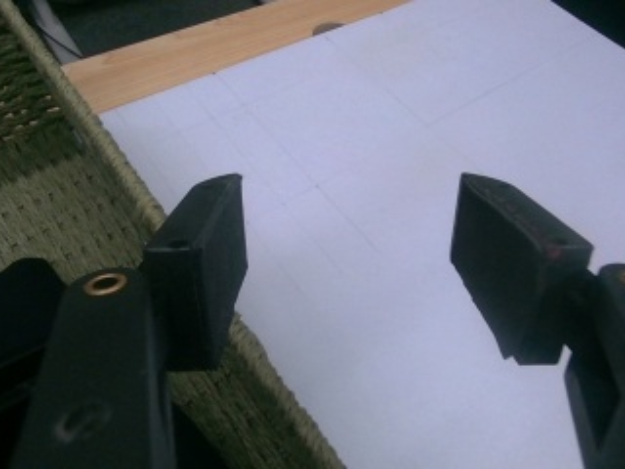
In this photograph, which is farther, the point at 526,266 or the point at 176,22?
the point at 176,22

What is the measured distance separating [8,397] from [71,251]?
223 millimetres

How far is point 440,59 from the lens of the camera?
0.408 meters

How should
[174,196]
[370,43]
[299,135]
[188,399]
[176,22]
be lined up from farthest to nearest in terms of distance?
[176,22] → [370,43] → [299,135] → [174,196] → [188,399]

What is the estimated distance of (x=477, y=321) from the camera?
26.6 cm

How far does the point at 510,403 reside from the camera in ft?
0.789

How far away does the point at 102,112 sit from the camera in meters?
0.336

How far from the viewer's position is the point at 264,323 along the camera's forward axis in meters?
0.255

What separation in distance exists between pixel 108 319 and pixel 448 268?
0.823 ft

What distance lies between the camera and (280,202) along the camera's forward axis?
304 millimetres

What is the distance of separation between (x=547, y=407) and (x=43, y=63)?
12.42 inches

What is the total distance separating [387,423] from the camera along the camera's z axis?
0.230 meters

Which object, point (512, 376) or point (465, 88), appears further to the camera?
point (465, 88)

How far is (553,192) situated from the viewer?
0.329 m

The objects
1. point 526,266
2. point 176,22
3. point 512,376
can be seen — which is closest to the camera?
point 526,266

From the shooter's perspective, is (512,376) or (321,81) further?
(321,81)

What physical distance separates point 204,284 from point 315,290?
0.193m

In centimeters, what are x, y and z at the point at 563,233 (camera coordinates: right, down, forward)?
(4.8, 0.0, 7.9)

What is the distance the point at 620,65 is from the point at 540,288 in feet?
1.598

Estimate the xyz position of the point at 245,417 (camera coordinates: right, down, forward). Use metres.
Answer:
(-0.035, 0.095, 0.220)

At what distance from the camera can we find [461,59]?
411 millimetres

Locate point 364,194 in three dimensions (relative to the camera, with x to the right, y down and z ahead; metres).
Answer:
(0.039, -0.030, 0.313)

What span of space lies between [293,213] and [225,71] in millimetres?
163
